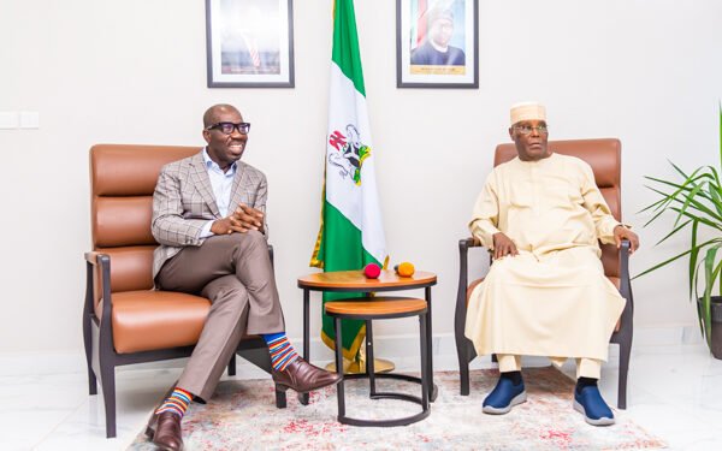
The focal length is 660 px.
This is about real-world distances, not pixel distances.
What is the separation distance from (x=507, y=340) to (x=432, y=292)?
1021 millimetres

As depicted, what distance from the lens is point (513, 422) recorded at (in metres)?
2.47

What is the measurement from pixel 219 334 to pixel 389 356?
1.36 metres

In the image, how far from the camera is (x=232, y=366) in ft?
10.7

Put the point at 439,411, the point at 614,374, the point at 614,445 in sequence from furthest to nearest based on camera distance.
the point at 614,374
the point at 439,411
the point at 614,445

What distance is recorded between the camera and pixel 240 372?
3346 millimetres

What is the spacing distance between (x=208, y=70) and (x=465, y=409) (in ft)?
6.86

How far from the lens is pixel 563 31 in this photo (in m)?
3.66

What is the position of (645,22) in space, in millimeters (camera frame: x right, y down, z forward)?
(1597, -1141, 3711)

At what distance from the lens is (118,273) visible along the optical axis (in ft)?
9.47

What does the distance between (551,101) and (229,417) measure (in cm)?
239

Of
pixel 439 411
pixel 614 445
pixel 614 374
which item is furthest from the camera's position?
pixel 614 374

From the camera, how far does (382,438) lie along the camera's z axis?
7.63ft

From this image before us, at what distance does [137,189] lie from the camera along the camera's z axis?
9.86ft

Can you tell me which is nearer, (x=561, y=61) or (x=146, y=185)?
(x=146, y=185)

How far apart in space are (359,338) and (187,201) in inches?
41.9

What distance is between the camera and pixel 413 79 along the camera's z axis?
3555 mm

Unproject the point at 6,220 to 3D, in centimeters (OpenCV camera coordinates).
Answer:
(-178, -2, 332)

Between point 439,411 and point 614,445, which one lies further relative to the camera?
point 439,411

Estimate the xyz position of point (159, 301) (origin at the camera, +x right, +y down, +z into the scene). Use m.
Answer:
(-0.76, 0.29, 2.50)

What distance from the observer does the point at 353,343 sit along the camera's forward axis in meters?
3.25

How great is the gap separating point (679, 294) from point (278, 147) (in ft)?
7.96

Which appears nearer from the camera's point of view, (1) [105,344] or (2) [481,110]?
(1) [105,344]
